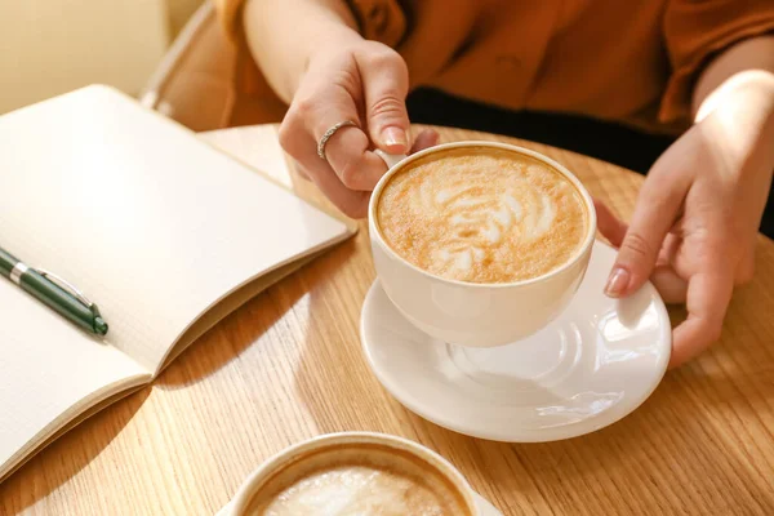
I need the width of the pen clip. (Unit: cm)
0.5 cm
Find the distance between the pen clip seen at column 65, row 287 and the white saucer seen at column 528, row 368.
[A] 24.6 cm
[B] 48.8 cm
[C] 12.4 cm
[A] 24.6 cm
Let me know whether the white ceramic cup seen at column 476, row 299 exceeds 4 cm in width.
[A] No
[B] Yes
[B] Yes
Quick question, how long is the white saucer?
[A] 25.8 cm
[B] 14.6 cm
[B] 14.6 cm
